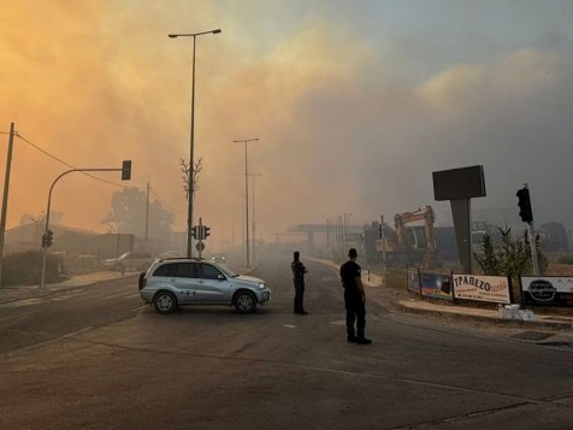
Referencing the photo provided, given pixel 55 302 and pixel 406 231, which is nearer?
pixel 55 302

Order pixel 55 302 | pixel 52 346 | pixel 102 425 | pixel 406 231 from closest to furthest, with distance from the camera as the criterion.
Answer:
pixel 102 425
pixel 52 346
pixel 55 302
pixel 406 231

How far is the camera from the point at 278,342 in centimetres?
1075

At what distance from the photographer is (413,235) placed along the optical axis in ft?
181

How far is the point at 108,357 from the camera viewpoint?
355 inches

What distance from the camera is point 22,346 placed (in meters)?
9.92

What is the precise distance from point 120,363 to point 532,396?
21.2 feet

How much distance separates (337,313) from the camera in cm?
1591

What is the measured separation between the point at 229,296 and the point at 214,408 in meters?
9.72

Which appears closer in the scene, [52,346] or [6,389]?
[6,389]

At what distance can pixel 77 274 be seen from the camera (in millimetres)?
42631

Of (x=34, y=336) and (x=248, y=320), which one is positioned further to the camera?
(x=248, y=320)

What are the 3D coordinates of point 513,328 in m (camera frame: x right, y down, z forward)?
(5.91, 2.95, 13.88)

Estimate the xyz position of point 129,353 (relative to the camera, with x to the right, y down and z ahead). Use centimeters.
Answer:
(-320, 275, 939)

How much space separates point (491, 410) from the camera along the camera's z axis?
21.2 ft

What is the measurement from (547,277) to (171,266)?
11.9 m

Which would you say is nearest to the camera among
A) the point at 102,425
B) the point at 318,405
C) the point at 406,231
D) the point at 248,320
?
the point at 102,425

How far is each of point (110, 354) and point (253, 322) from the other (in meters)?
5.23

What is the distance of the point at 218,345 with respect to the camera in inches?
410

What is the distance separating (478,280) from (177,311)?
10445 millimetres

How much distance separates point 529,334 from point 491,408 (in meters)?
7.23

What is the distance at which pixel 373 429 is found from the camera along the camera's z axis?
561cm

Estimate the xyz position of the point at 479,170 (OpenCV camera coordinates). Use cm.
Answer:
(957, -238, 2532)
